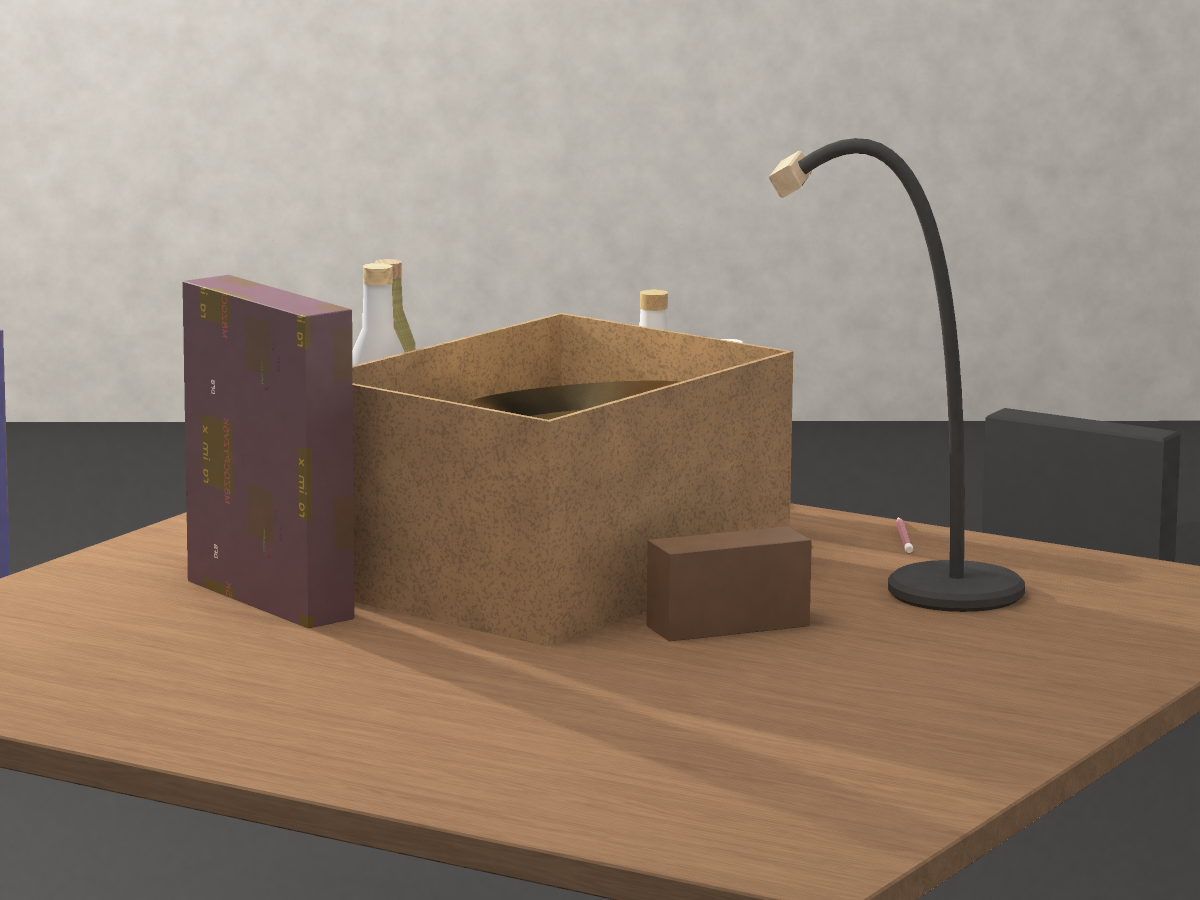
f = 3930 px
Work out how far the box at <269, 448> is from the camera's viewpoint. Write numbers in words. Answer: three hundred seventy-nine centimetres
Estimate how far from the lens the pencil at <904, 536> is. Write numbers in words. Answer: four hundred ten centimetres
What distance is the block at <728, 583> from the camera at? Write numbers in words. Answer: three hundred seventy-six centimetres
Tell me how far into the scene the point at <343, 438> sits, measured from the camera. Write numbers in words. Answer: three hundred seventy-seven centimetres
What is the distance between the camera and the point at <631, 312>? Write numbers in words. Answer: seven hundred thirty-three centimetres
